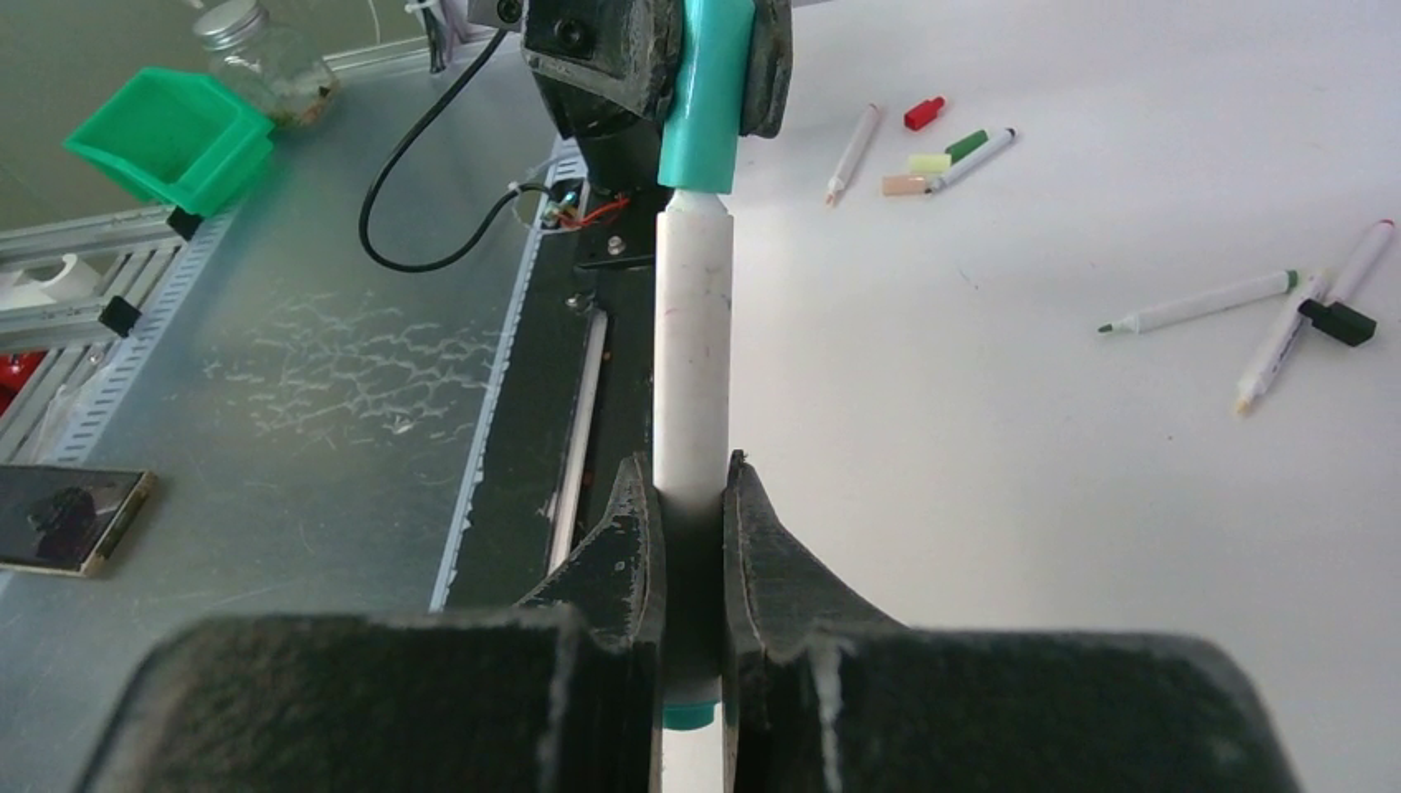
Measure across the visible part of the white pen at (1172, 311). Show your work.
Real span ≈ 11.2 cm
Edges: (1101, 332), (1297, 277)
Span in the image = √((1297 - 1101)² + (332 - 277)²) = 204 px
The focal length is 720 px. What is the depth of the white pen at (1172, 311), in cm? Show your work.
Depth = focal length × real span / span in the image = 720 × 11.2 / 204 = 39.5 cm
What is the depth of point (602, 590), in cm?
8.2
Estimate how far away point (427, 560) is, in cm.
42.3
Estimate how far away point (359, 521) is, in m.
0.449
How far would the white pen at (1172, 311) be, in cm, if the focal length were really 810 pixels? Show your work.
Depth = focal length × real span / span in the image = 810 × 11.2 / 204 = 44.5 cm
